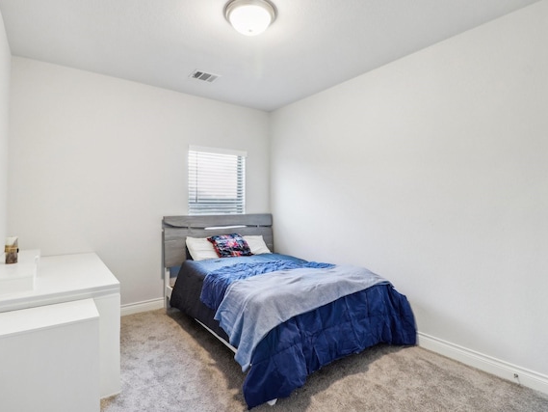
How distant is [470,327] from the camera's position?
2.37 metres

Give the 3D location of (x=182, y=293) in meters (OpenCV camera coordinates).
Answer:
(-0.93, 0.89, 3.02)

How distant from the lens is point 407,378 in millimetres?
2142

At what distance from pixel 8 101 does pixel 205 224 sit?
85.6 inches

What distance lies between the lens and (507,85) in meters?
2.19

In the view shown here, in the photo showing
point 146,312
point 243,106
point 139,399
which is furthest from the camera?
point 243,106

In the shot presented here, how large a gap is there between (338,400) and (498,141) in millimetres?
2099

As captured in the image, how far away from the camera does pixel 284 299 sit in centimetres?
204

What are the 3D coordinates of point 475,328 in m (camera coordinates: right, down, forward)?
(1.53, 0.93, 2.34)

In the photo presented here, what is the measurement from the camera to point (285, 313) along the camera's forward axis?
6.46 ft

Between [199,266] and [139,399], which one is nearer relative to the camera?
[139,399]

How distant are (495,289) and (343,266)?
114 cm

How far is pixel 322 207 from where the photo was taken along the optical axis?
11.7ft

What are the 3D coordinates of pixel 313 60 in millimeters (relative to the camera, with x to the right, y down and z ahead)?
(362, -1341, 2792)

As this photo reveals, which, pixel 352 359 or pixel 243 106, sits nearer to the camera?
pixel 352 359

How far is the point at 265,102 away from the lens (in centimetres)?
396

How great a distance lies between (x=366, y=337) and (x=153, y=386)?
1.59 m

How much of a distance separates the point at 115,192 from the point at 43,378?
208 cm

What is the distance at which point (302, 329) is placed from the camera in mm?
2038

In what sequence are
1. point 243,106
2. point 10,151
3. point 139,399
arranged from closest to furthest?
point 139,399
point 10,151
point 243,106

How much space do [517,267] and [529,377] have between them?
0.73m

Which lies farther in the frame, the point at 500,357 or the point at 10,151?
the point at 10,151

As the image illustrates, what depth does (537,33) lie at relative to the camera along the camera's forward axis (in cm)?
205
